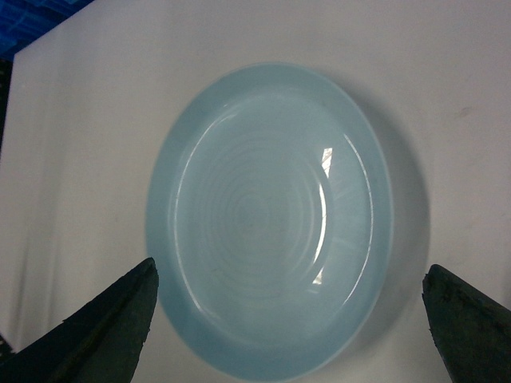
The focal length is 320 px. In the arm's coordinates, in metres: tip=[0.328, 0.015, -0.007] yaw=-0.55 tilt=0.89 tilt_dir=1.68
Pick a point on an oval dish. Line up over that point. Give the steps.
Oval dish: pixel (267, 219)
Where the gripper would land: (368, 262)
Offset right in the picture ≈ -0.062 m
Offset up in the picture ≈ 0.023 m
Picture right, in the arm's axes = (cos(yaw), sin(yaw)) = (cos(-0.55), sin(-0.55)) = (0.853, -0.523)
Picture up, in the arm's axes = (-sin(yaw), cos(yaw)) = (0.523, 0.853)
Move = offset right × picture right + offset up × picture up = -0.062 × (0.853, -0.523) + 0.023 × (0.523, 0.853) = (-0.041, 0.052) m
Target = tip + move = (0.328, 0.015) + (-0.041, 0.052) = (0.287, 0.067) m
Distance to move = √((-0.041)² + 0.052²) = 0.066 m
Lined up before moving (within 0.02 m)? 0.066 ≥ 0.02, so no
